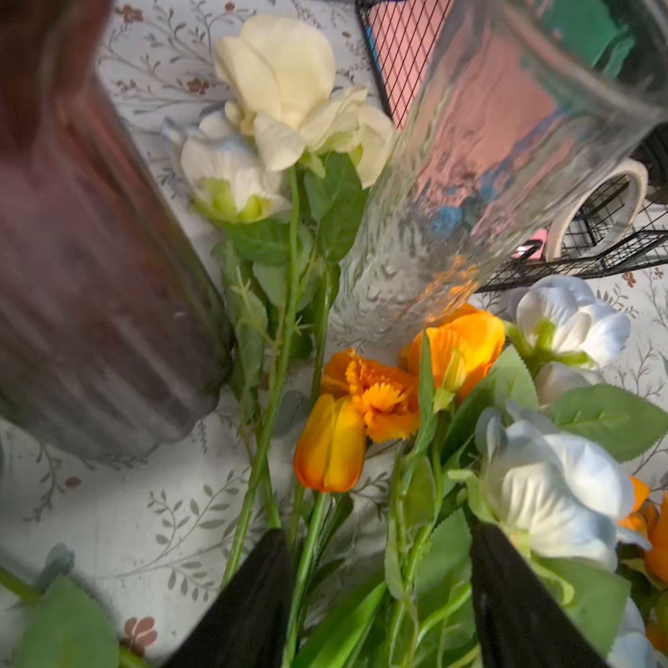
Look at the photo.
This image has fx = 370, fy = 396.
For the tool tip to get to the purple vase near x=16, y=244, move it 69 millimetres left, 70 millimetres up and 9 millimetres forward.
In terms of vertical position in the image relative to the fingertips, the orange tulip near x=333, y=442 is further up.
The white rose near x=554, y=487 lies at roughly 151 millimetres from the camera.
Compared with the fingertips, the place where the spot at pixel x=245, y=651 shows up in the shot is lower.
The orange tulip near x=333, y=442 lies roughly 82 millimetres from the fingertips.
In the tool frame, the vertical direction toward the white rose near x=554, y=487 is down.
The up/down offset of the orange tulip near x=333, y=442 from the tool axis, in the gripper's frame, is 33 millimetres down.
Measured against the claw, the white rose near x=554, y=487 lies right.
